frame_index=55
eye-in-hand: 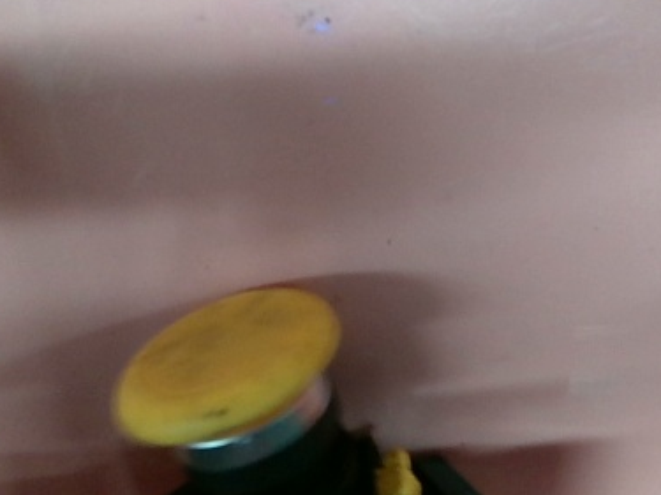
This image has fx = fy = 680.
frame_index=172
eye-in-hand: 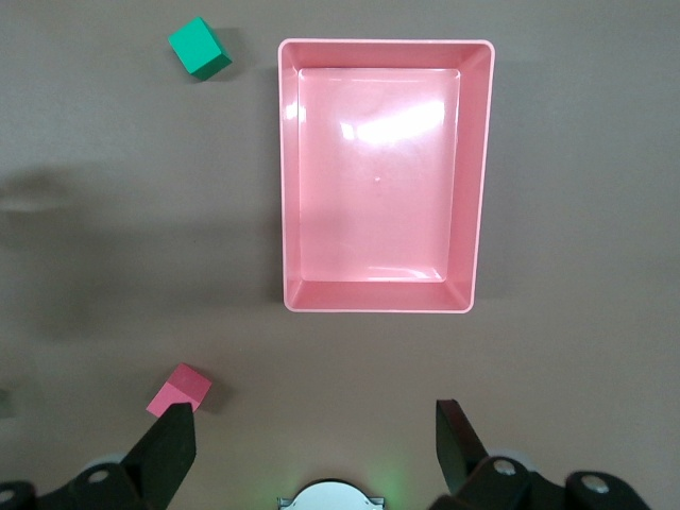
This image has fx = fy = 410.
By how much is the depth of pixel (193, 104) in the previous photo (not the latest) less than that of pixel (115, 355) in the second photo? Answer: 0.531 metres
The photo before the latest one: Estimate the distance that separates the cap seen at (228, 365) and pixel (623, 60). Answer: 0.087 metres
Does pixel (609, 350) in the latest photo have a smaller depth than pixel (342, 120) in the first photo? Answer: No
